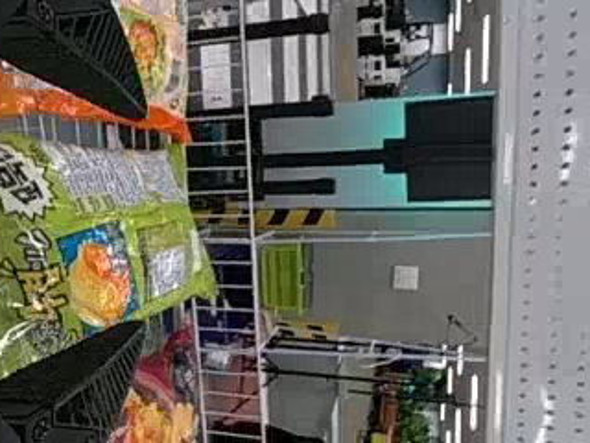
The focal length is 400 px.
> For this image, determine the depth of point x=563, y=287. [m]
Depth: 0.366 m.
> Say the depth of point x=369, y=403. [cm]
Its depth is about 773.1 cm.
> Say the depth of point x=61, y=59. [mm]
Looks like 143 mm.
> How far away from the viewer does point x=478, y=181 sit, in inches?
About 50.4 in from the camera.
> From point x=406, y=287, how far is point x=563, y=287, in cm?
approx 173.5 cm
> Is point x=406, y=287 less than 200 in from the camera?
Yep.
